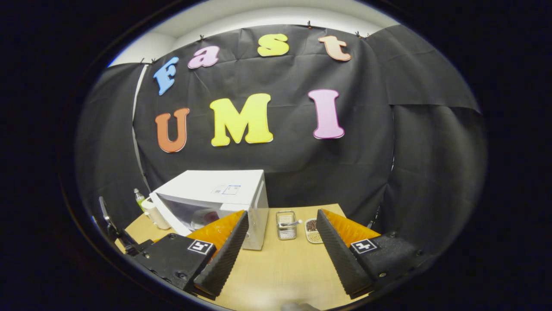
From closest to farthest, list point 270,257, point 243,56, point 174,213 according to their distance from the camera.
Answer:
point 270,257 → point 174,213 → point 243,56

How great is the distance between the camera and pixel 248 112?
718 millimetres

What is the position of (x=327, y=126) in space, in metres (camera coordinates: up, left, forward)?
(0.204, -0.275, 0.702)

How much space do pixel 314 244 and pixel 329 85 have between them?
2.907 feet

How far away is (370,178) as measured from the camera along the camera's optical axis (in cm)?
74.8

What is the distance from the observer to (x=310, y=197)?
80.4 cm

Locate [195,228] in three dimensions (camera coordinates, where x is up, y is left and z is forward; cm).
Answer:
(-33.3, 35.1, 44.0)

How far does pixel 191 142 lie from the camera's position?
2.380 feet

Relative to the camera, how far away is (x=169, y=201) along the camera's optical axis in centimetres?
42.1

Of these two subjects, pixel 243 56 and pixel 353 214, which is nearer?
pixel 243 56

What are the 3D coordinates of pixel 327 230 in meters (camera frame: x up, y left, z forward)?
(-0.073, -0.044, 0.103)

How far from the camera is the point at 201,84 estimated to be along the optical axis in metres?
0.640

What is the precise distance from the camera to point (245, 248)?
1.282ft

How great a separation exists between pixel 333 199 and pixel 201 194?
2.454 ft

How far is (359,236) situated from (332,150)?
2.316ft

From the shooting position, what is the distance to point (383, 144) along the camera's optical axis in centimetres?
68.4

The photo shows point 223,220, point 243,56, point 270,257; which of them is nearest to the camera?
point 223,220

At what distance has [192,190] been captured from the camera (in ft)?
1.373

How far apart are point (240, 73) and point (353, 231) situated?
91.1cm

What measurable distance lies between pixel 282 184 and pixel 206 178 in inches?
16.77

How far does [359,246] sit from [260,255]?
46.5 centimetres

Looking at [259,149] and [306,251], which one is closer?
[306,251]
